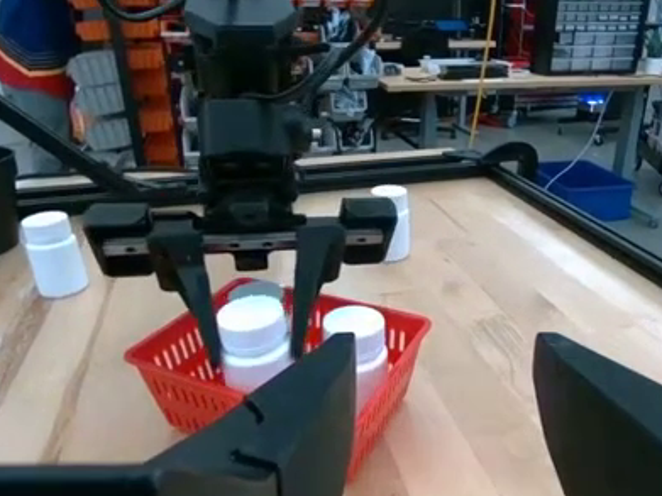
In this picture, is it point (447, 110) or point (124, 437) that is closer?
point (124, 437)

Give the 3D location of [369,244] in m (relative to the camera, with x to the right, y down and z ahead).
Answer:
(0.027, -0.002, 0.361)

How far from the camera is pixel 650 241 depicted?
8.134ft

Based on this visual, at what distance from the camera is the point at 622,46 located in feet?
7.984

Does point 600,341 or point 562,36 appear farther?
point 562,36

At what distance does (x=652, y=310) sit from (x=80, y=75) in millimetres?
2638

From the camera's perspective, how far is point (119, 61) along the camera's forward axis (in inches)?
97.65

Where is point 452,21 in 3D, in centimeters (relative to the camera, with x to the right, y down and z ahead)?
(78.4, -144.5, 343.5)

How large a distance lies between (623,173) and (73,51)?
9.324 feet

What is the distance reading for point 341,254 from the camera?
346mm

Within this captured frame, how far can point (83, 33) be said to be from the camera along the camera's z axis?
98.24 inches

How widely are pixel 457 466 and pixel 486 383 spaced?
0.261ft

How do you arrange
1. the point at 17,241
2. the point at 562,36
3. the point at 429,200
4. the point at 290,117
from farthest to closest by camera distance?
the point at 562,36 > the point at 429,200 > the point at 17,241 > the point at 290,117

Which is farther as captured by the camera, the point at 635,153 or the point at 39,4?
the point at 635,153

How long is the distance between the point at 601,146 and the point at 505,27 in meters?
1.000

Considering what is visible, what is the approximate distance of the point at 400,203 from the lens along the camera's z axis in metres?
0.535

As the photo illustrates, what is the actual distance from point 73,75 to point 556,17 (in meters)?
2.153

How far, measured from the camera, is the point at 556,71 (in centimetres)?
241.9

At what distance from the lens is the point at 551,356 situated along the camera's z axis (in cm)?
9.1

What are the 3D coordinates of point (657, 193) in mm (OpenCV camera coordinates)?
(1960, -327, 3077)

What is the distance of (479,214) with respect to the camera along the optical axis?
2.142 feet

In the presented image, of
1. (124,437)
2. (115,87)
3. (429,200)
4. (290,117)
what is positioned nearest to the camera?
(290,117)

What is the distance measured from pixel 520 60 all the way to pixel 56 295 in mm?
2799
